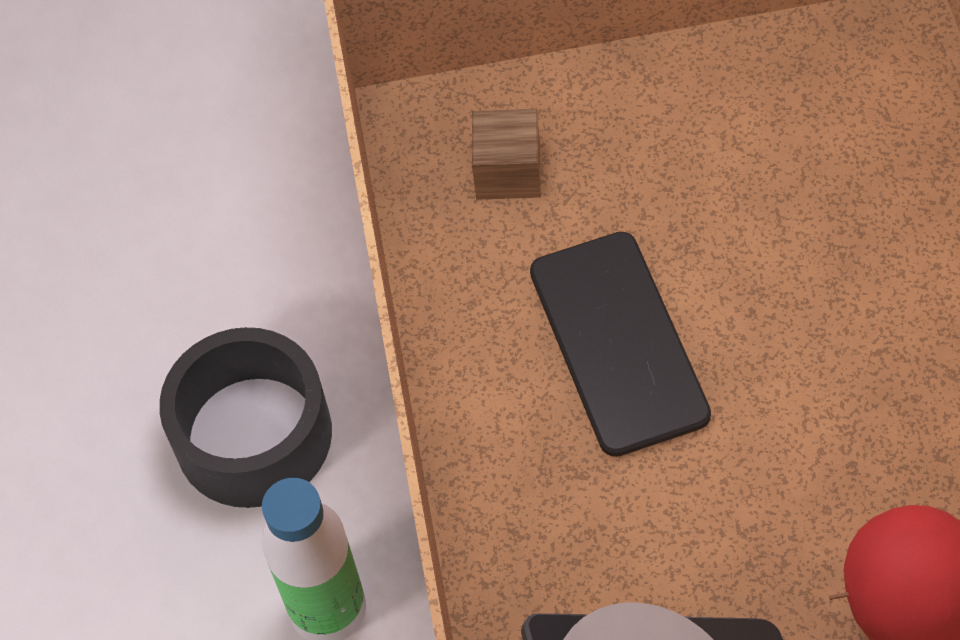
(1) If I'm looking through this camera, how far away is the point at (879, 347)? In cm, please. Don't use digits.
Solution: one hundred twenty-three centimetres
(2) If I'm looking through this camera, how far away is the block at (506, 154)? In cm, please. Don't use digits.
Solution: one hundred twenty-seven centimetres
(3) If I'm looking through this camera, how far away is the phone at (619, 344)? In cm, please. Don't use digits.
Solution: one hundred twenty-three centimetres
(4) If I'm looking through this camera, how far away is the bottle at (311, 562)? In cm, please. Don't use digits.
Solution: one hundred seven centimetres
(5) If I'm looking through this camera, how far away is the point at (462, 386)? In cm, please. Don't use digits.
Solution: one hundred twenty-four centimetres
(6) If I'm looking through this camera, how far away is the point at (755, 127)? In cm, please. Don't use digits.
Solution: one hundred thirty-one centimetres
